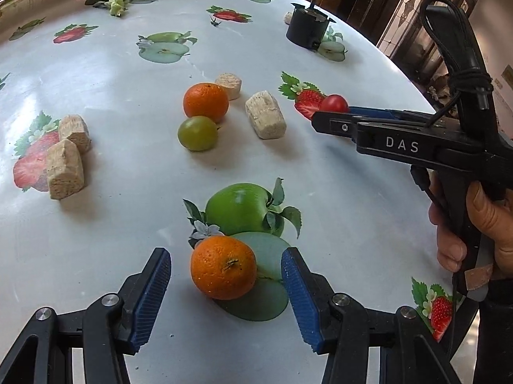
Input: Suppose the picture is reflected across a vertical line. Would the small orange fruit at (223, 266) then sit to the left or right of the red tomato at (332, 103)?
Output: right
Input: If the beige block at (65, 176) were moved to the other side of the red tomato at (332, 103), which way would it travel in the picture, right or left?
Output: right
Input: If a scanner moves across this frame right to left, which of the beige block at (65, 176) or the small orange fruit at (223, 266) gets scanned earlier?
Output: the small orange fruit
Input: A gripper starting at the camera moves straight at a fixed speed. Which of the beige block at (65, 176) or the red tomato at (332, 103) takes more time to reach?
Output: the red tomato
Input: In a y-up frame laid over the photo, is the y component of the offset vector from the small orange fruit at (223, 266) toward the beige block at (65, 176) negative or positive?
Output: positive
